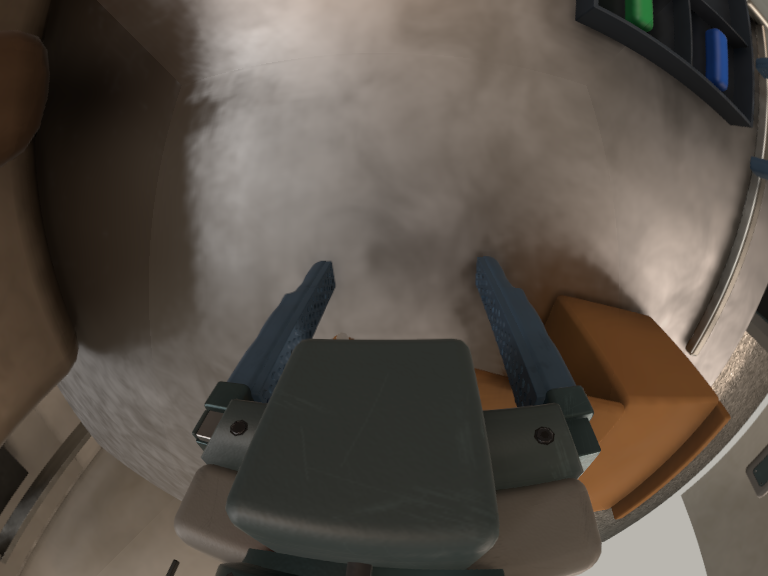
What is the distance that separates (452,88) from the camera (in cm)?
13.5

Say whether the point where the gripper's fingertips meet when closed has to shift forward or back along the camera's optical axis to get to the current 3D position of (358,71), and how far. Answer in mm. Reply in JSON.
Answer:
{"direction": "back", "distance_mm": 32}

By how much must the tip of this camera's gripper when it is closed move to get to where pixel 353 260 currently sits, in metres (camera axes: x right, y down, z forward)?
(-0.031, -0.008, 0.021)

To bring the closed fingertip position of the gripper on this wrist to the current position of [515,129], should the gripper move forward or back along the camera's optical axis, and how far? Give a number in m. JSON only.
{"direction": "back", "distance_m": 0.029}

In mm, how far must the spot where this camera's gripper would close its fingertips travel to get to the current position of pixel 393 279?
24

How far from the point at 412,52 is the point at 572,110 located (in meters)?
0.096

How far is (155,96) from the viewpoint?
5.81 inches

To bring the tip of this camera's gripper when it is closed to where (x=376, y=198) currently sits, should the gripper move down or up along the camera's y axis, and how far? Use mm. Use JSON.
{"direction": "up", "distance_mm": 43}

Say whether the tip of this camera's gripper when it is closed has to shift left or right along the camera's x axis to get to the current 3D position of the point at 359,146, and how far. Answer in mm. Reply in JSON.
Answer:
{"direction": "left", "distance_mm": 25}

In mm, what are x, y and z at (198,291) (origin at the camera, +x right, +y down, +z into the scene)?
(-157, 3, 220)

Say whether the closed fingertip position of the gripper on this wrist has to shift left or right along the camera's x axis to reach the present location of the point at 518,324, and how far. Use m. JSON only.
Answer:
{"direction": "right", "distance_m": 0.038}

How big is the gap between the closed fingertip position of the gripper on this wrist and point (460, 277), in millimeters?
40

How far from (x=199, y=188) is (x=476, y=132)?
187 mm

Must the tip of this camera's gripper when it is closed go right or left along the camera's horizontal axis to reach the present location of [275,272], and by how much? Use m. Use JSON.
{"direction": "left", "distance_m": 0.088}

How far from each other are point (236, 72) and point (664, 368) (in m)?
0.311

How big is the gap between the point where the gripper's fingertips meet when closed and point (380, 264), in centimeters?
2.5

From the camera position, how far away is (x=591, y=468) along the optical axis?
11.4 centimetres

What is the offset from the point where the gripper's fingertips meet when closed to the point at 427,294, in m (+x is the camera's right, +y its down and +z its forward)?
(0.017, 0.013, 0.025)

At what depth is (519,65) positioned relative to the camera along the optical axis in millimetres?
121

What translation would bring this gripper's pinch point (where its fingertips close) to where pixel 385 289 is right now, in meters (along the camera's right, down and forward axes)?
(-0.011, 0.010, 0.027)
